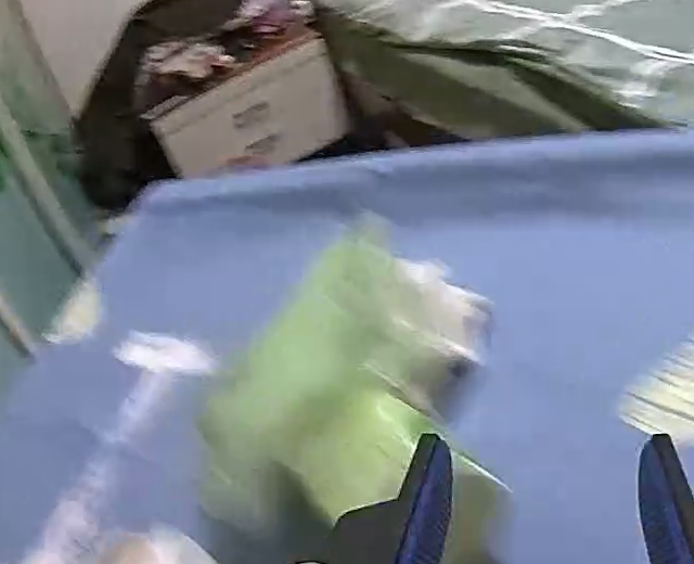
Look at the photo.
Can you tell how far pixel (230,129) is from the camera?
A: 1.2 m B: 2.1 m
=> B
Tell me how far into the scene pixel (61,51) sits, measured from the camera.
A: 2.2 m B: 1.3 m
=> A
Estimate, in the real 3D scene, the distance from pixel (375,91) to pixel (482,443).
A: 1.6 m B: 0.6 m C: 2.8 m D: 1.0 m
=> A
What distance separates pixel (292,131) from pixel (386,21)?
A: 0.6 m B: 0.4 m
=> A
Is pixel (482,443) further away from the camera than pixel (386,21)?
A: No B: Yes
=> A
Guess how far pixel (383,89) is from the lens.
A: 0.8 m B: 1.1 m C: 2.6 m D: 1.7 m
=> D
